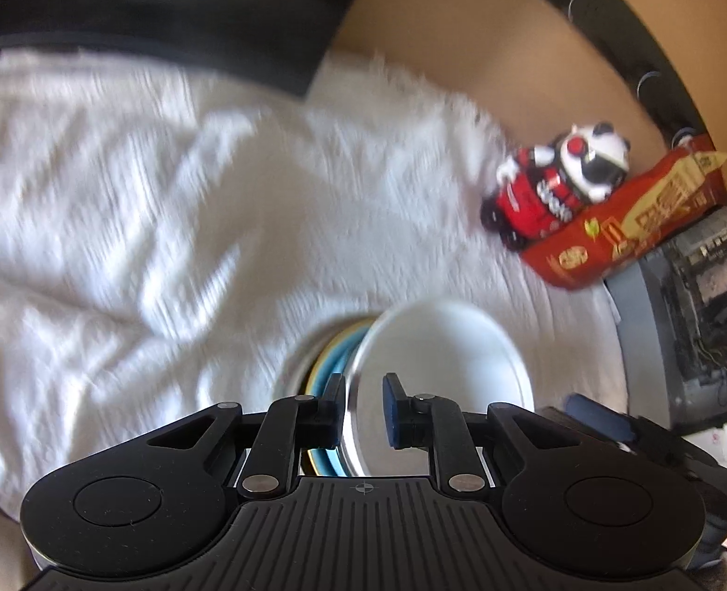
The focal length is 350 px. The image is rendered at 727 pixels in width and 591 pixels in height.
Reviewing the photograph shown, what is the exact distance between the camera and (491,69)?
36.7cm

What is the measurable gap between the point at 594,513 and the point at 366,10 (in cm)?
47.1

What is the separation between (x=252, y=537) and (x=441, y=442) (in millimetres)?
48

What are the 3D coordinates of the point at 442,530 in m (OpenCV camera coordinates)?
(0.013, 0.040, 0.048)

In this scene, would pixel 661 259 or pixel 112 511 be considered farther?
pixel 661 259

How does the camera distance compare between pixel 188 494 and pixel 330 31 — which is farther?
pixel 330 31

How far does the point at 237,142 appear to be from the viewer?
28.2 centimetres

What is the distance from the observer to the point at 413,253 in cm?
40.4

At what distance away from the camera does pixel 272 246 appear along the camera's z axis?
1.045 feet

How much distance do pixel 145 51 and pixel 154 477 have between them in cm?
37.1

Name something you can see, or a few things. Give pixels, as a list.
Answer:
- white plate [447, 349]

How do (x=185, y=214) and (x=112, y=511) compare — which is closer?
(x=112, y=511)

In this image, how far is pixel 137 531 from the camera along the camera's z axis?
0.131ft

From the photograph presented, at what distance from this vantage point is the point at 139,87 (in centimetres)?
23.8

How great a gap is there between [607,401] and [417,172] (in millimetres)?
497

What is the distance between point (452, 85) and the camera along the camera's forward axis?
15.61 inches

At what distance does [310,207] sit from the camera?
35.5 centimetres

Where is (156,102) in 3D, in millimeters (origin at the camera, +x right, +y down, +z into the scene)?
(-195, -181, 249)
